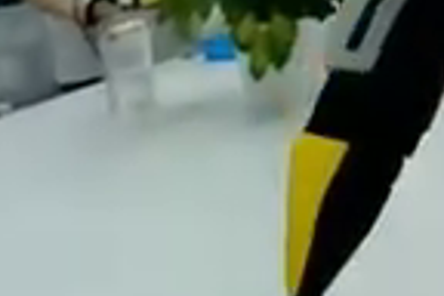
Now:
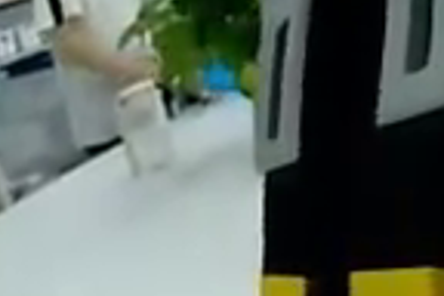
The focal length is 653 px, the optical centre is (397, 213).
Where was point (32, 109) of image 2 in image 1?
[6, 41]
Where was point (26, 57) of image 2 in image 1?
out of view
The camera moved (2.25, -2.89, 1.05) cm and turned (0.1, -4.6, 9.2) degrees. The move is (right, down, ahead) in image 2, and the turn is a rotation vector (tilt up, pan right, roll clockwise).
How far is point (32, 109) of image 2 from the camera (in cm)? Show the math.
In image 1: (6, 41)
Lens distortion: too large to triangulate
Estimated depth: about 274.8 cm
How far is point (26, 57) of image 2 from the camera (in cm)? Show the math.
In image 1: out of view, so can't triangulate
Estimated depth: about 464.9 cm
